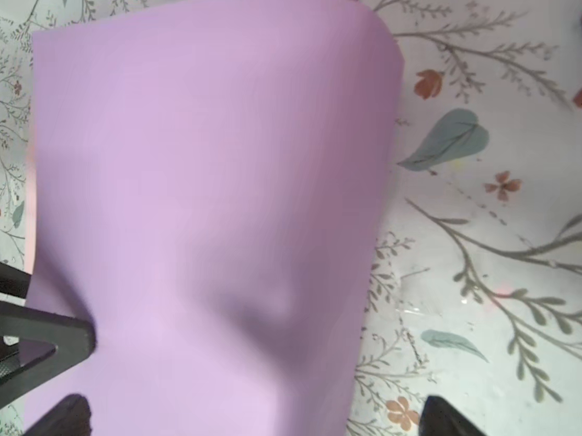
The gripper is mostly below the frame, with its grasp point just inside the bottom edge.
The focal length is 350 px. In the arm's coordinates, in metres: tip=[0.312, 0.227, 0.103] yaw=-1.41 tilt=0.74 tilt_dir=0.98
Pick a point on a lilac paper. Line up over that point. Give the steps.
Lilac paper: at (215, 112)
Spot straight below the gripper: (355, 337)
Gap right in the image ≈ -0.025 m
Gap up in the image ≈ 0.084 m
Image right, in the arm's axes = (cos(yaw), sin(yaw)) = (cos(-1.41), sin(-1.41)) = (0.160, -0.987)
Image up, in the arm's axes = (-sin(yaw), cos(yaw)) = (0.987, 0.160)
Move = gap right × image right + gap up × image up = -0.025 × (0.160, -0.987) + 0.084 × (0.987, 0.160) = (0.079, 0.038) m
New position = tip + move = (0.312, 0.227) + (0.079, 0.038) = (0.391, 0.265) m
Length of the move = √(0.079² + 0.038²) = 0.088 m
Lined up before the move (within 0.02 m)? 0.088 ≥ 0.02, so no
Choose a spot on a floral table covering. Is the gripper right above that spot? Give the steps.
Floral table covering: at (563, 301)
Spot straight below the gripper: (355, 337)
Gap right in the image ≈ 0.076 m
Gap up in the image ≈ 0.022 m
Image right, in the arm's axes = (cos(yaw), sin(yaw)) = (cos(-1.41), sin(-1.41)) = (0.160, -0.987)
Image up, in the arm's axes = (-sin(yaw), cos(yaw)) = (0.987, 0.160)
Move = gap right × image right + gap up × image up = 0.076 × (0.160, -0.987) + 0.022 × (0.987, 0.160) = (0.034, -0.071) m
New position = tip + move = (0.312, 0.227) + (0.034, -0.071) = (0.346, 0.156) m
Length of the move = √(0.034² + (-0.071)²) = 0.079 m
Lined up (within 0.02 m)? 0.079 ≥ 0.02, so no
